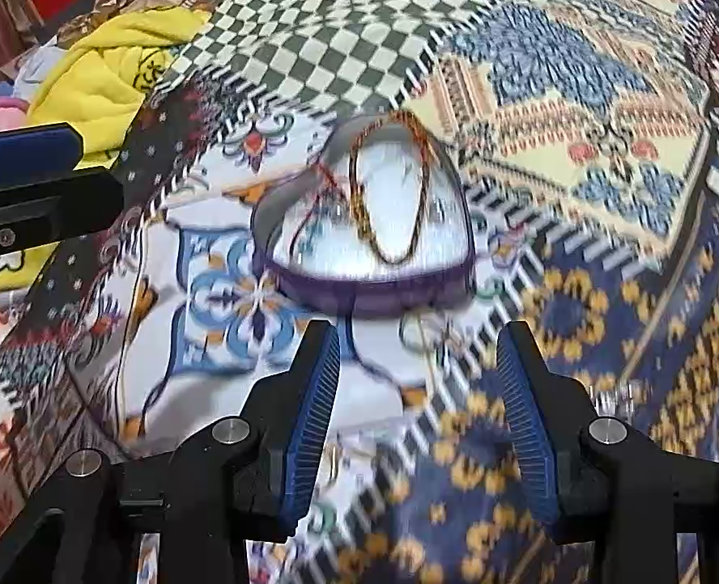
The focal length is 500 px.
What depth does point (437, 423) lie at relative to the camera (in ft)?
0.659

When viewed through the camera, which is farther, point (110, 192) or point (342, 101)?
point (342, 101)

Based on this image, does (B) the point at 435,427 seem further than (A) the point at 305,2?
No

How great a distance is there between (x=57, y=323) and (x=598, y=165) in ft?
1.084

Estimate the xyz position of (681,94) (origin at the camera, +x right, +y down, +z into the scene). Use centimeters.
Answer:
(22.1, -13.0, 27.2)

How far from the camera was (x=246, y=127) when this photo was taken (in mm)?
288

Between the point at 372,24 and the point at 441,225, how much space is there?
6.25 inches

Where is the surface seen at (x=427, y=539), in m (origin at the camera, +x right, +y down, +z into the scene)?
(0.024, 0.098, 0.178)

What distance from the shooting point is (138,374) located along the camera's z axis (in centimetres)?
21.7

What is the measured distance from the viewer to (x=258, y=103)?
0.995ft

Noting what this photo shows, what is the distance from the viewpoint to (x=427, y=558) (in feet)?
0.570

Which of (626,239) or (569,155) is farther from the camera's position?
(569,155)

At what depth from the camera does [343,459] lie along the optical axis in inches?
7.85

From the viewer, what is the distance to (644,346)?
0.651 ft

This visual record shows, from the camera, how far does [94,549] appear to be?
0.192ft

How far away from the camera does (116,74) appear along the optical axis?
17.95 inches

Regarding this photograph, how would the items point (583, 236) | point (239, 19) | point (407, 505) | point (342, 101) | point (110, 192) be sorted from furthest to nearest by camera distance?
point (239, 19) > point (342, 101) > point (583, 236) > point (407, 505) > point (110, 192)

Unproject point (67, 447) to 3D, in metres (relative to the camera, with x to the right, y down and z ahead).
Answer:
(-0.143, 0.081, 0.207)

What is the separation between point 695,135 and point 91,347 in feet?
1.181

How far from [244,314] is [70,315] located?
0.134 m

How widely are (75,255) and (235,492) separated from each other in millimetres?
288

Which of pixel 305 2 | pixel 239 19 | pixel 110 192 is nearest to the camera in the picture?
pixel 110 192

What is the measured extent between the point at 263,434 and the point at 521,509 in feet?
0.448
